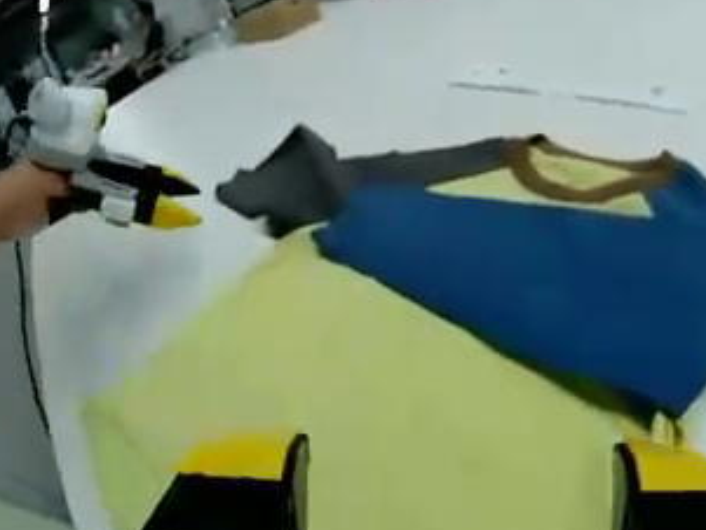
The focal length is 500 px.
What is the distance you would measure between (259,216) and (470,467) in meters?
0.345

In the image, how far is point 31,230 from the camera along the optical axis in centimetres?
40.0

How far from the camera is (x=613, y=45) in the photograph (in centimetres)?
49.8

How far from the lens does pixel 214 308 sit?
1.205ft

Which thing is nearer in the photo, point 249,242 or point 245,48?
point 249,242

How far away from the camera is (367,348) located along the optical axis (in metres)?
0.275

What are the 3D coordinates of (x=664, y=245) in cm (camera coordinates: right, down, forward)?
(18.0, -0.8, 24.7)

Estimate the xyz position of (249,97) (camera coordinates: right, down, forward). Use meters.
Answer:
(-0.200, -0.303, 0.872)

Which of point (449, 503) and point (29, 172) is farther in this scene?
point (29, 172)

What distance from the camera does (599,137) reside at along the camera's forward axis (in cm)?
36.7

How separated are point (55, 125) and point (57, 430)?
25.7 centimetres

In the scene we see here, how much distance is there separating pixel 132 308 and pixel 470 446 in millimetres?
363

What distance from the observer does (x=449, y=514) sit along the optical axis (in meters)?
0.189

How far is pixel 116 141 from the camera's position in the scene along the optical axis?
3.584ft

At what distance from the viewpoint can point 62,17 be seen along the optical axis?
4220 mm

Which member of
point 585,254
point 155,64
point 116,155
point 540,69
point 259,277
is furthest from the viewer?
point 155,64

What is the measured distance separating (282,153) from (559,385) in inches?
16.52

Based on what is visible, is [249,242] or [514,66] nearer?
[249,242]

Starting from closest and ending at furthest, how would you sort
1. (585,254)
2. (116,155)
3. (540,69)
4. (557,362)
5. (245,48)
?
(557,362) < (585,254) < (116,155) < (540,69) < (245,48)

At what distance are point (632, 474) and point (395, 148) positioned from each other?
1.436 ft

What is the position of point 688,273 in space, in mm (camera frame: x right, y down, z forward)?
(178, 9, 223)

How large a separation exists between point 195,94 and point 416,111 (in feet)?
2.467

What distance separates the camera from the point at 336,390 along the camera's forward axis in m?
0.264
